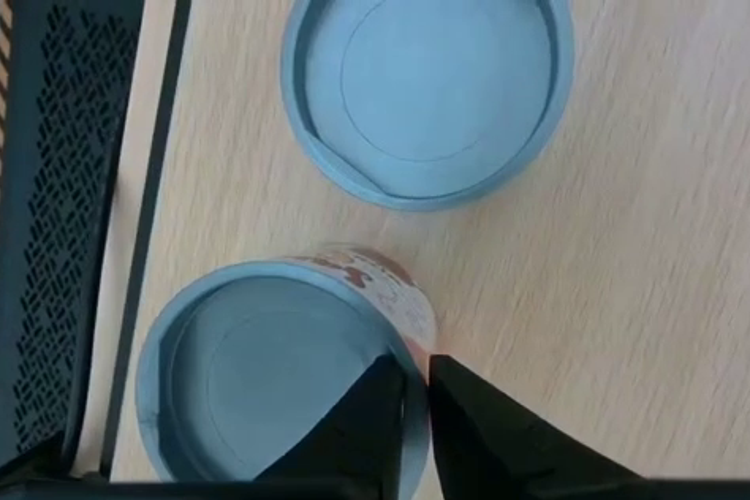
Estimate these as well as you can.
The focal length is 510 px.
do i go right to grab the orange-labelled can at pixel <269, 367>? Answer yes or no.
no
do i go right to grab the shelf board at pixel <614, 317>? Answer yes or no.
yes
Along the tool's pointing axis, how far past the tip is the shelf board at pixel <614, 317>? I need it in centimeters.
3.7cm.
